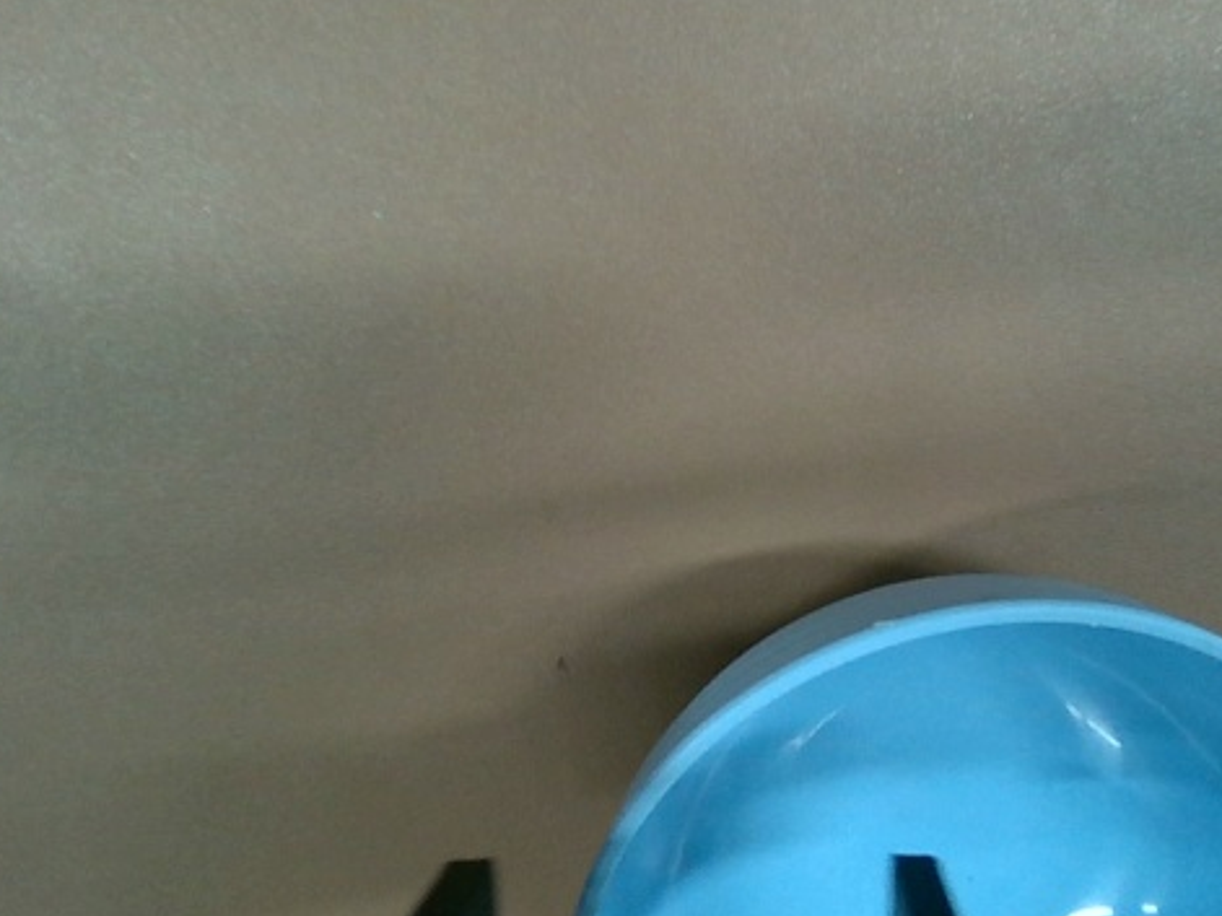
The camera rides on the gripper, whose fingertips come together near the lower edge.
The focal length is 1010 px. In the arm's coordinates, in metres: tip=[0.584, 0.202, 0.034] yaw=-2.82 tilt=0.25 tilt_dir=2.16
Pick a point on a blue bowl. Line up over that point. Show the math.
Blue bowl: pixel (1150, 823)
Going straight down, the gripper lands at: (693, 806)
Gap right in the image: about 0.089 m
Gap up in the image: about -0.009 m
Image right, in the arm's axes = (cos(yaw), sin(yaw)) = (cos(-2.82), sin(-2.82)) = (-0.949, -0.316)
Image up, in the arm's axes = (-sin(yaw), cos(yaw)) = (0.316, -0.949)
Move = gap right * image right + gap up * image up = 0.089 * (-0.949, -0.316) + (-0.009) * (0.316, -0.949) = (-0.087, -0.020) m
Goal = tip + move = (0.584, 0.202) + (-0.087, -0.020) = (0.497, 0.182) m
Distance to move = sqrt((-0.087)^2 + (-0.020)^2) = 0.089 m
Lined up before the move (within 0.02 m)? 0.089 >= 0.02, so no
